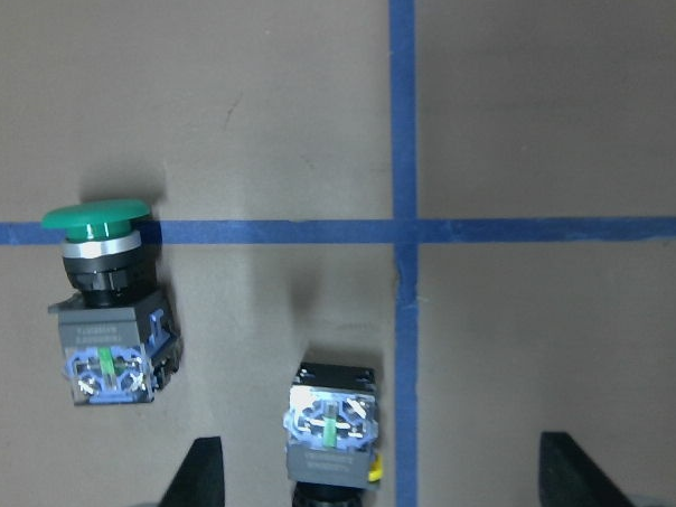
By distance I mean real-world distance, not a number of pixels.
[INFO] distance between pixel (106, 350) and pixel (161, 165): 7.9 centimetres
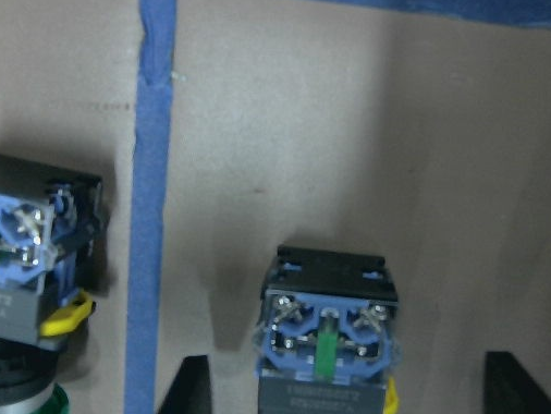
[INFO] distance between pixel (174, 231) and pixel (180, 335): 3.5 centimetres
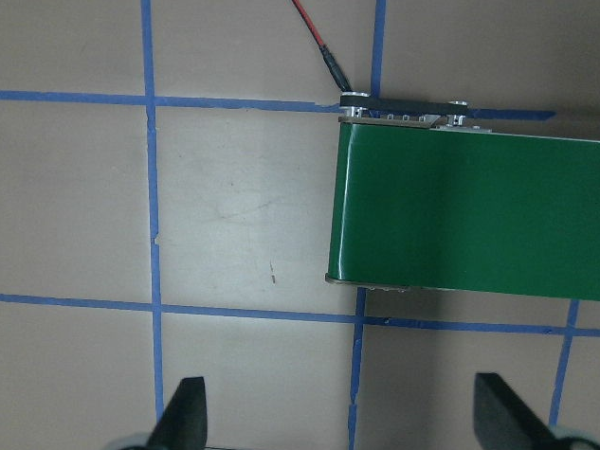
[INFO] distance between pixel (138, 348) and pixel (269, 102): 33.2 centimetres
